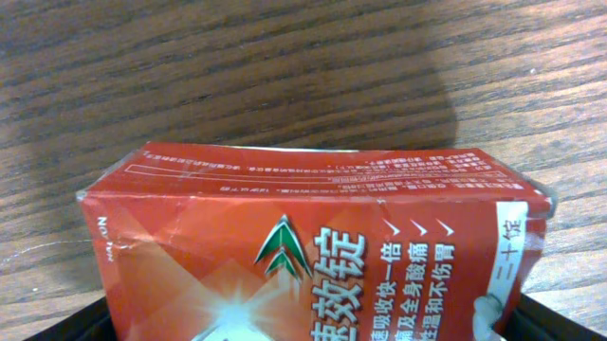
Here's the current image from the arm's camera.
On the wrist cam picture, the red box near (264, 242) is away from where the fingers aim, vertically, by 3.6 cm up.
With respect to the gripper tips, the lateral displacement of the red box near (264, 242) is 0.6 cm to the left.
